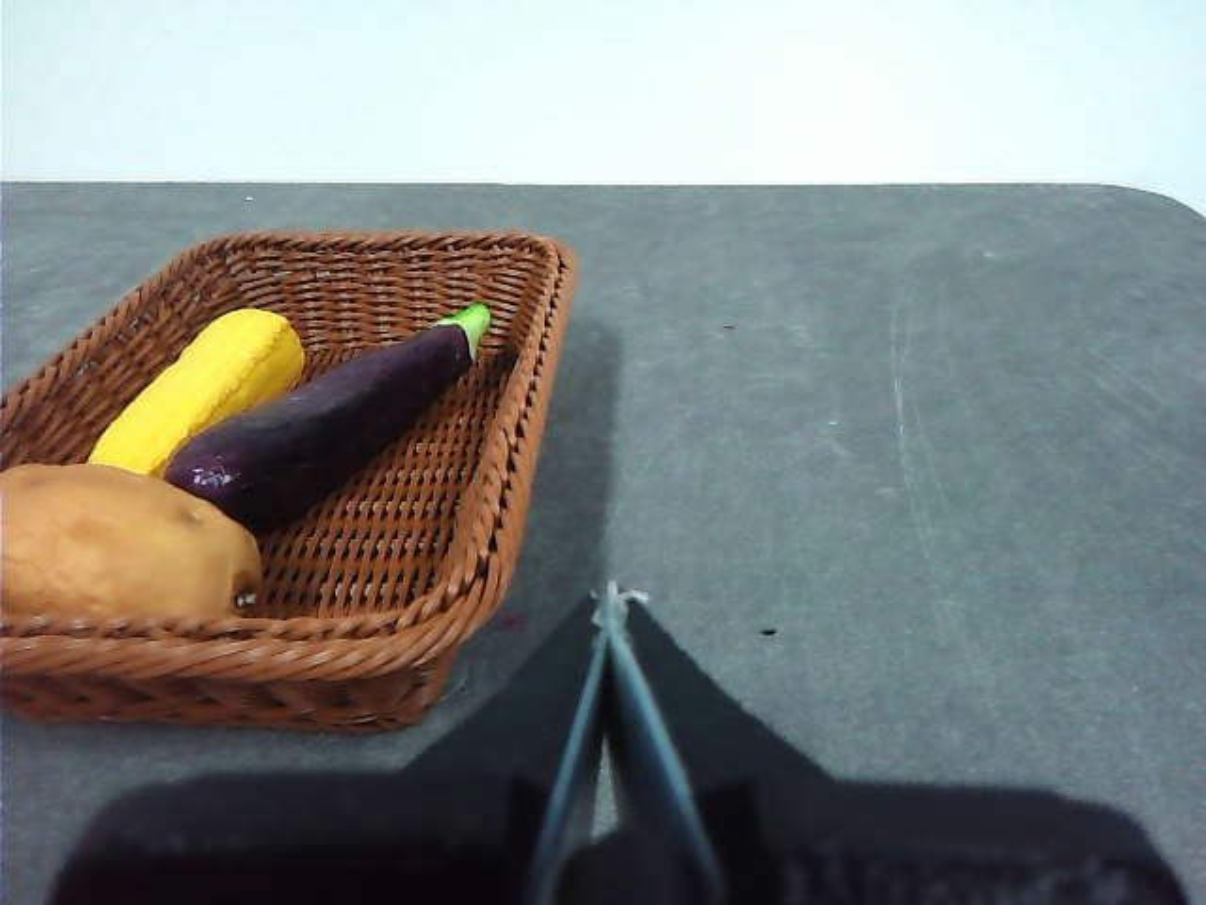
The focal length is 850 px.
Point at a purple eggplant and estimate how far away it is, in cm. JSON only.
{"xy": [266, 462], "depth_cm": 29.4}
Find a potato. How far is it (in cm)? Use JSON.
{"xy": [102, 542], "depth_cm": 23.2}
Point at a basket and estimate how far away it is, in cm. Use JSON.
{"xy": [396, 566], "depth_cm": 30.6}
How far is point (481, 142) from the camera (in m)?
0.707
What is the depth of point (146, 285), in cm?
38.4
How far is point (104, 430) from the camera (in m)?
0.331
